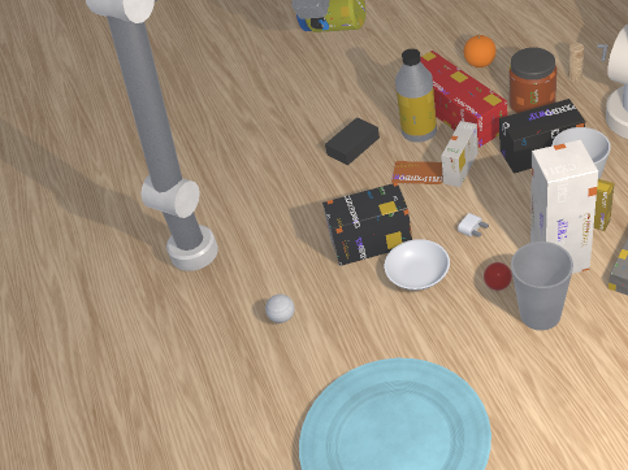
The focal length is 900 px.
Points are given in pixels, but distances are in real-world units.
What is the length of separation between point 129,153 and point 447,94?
1.931 ft

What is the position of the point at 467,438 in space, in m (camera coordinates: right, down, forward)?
(0.200, 0.266, 1.151)

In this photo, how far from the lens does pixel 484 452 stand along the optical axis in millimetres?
1129

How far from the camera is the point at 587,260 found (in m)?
1.299

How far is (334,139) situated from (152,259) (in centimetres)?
37.1

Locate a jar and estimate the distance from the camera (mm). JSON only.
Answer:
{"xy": [532, 79], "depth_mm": 1510}

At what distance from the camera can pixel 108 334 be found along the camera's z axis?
4.576ft

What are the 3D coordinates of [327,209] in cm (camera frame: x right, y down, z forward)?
(2.0, -3.9, 137.4)

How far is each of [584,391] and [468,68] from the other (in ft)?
2.443

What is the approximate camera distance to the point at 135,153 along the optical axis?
5.505 feet

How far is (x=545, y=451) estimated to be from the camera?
3.705 ft

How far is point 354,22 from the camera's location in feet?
5.229

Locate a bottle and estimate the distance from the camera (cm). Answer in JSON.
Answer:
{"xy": [415, 99], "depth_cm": 150.5}

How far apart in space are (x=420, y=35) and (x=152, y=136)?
28.15 inches

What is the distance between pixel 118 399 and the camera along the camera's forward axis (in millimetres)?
1308

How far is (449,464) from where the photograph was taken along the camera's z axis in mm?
1136

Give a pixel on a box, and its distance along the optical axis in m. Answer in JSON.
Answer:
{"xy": [367, 223], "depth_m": 1.354}
